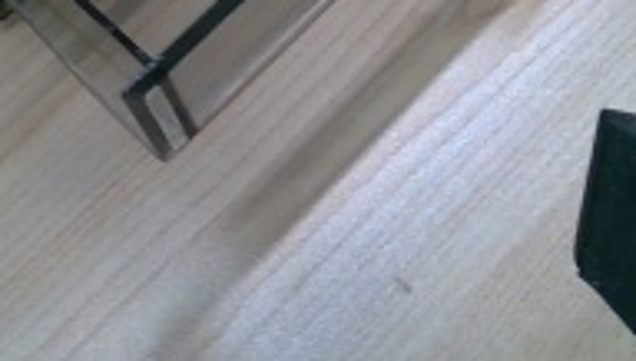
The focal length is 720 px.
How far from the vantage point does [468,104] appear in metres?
0.16

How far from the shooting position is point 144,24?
6.79 inches

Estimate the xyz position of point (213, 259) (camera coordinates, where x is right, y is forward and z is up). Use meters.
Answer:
(-0.022, 0.151, -0.016)

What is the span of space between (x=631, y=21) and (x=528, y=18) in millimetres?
20

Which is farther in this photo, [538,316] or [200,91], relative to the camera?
[538,316]

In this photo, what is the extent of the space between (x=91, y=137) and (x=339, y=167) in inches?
2.28

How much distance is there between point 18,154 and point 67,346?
4.8 cm

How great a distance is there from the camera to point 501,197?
0.15 m

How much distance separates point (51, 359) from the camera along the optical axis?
0.15 meters

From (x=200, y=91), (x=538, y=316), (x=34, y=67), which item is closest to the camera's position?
(x=200, y=91)

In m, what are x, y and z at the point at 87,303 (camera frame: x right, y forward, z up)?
(-0.049, 0.149, -0.026)

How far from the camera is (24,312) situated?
0.489 ft

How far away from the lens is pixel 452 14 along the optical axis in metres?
0.17

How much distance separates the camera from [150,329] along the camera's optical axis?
5.77 inches

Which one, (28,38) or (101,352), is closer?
(101,352)

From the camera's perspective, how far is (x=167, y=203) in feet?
0.51

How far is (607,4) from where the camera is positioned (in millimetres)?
164

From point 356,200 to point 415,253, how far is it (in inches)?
0.61

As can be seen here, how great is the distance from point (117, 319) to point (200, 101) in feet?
0.18

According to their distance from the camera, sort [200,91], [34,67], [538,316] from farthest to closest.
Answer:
[34,67], [538,316], [200,91]

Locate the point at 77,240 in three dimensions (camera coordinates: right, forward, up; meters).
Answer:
(-0.053, 0.154, -0.013)

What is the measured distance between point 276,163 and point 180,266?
0.098 feet
